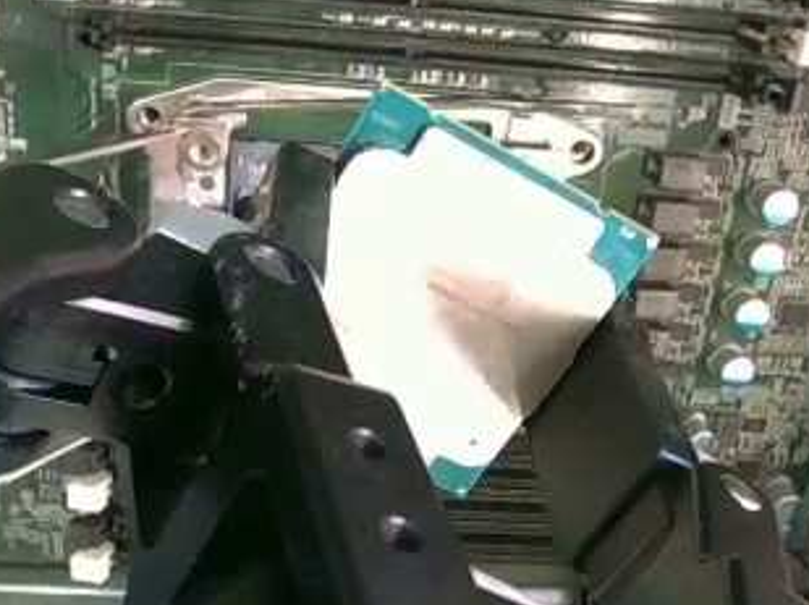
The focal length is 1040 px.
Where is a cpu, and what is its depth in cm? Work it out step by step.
Pixel: (480, 305)
Edges: (330, 208), (562, 374)
Size in pixels = sqrt((562 - 330)^2 + (374 - 208)^2) = 285 px
Physical size ≈ 4.2 cm
Depth = focal length * physical size / size in pixels = 1040 * 4.2 / 285 = 15.3 cm
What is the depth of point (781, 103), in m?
0.213
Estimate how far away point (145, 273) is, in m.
0.110
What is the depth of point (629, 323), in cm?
14.9
